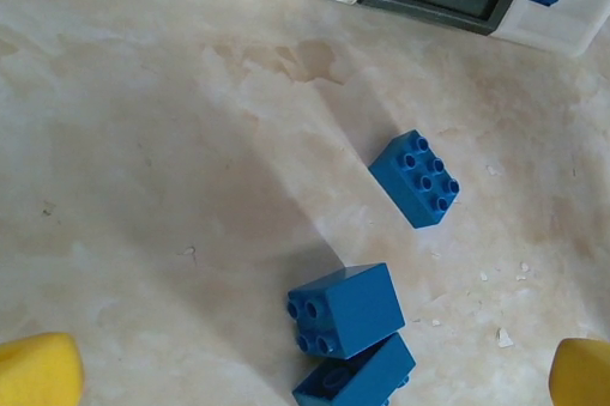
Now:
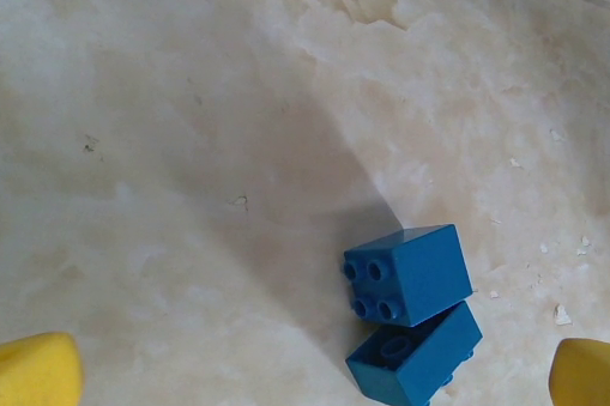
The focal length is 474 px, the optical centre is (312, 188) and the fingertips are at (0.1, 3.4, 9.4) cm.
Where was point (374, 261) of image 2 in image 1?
[310, 301]
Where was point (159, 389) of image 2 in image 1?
out of view
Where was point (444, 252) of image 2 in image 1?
[376, 288]
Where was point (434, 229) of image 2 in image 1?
[366, 268]
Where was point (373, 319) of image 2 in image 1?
[314, 353]
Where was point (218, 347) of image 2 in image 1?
[170, 387]
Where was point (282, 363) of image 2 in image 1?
[231, 398]
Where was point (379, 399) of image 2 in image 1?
out of view
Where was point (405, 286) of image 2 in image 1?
[339, 322]
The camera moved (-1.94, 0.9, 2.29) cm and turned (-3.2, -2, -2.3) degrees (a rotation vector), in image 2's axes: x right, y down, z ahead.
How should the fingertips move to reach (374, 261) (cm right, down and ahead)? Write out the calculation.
In image 1: (310, 301)
Lens distortion: small
Without the rotation = (310, 301) rotated by (3.2, 2, 2.3) degrees = (323, 274)
Parallax in x = 323 − 374 = -51 px
Pixels from centre = 323 − 312 = 11 px
Depth = (focal length × move right − pixels from centre × move ahead) ÷ parallax = (474 × (-1.94) − 11 × 2.29) ÷ (-51) = (-919.56 − 25.19) ÷ (-51) = -944.75 ÷ (-51) = 18.5 cm
Right of the camera = (x − centre x) × depth ÷ focal length = (374 − 312) × 18.5 ÷ 474 = 2.4 cm
Down from the camera = (y − centre y) × depth ÷ focal length = (261 − 188) × 18.5 ÷ 474 = 2.8 cm
Offset = (right, down, depth) − fingertips = (2.4, 2.8, 18.5) − (0.1, 3.4, 9.4) = (2.3, -0.6, 9.1) cm
Between the fingers? no
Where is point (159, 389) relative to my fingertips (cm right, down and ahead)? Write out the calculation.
In image 1: out of view, so can't triangulate
Estimated depth ≈ 16.0 cm
Right of the camera = (x − centre x) × depth ÷ focal length = (159 − 312) × 16.0 ÷ 474 = -5.2 cm
Down from the camera = (y − centre y) × depth ÷ focal length = (389 − 188) × 16.0 ÷ 474 = 6.8 cm
Offset = (right, down, depth) − fingertips = (-5.2, 6.8, 16.0) − (0.1, 3.4, 9.4) = (-5.3, 3.4, 6.6) cm
Between the fingers? no
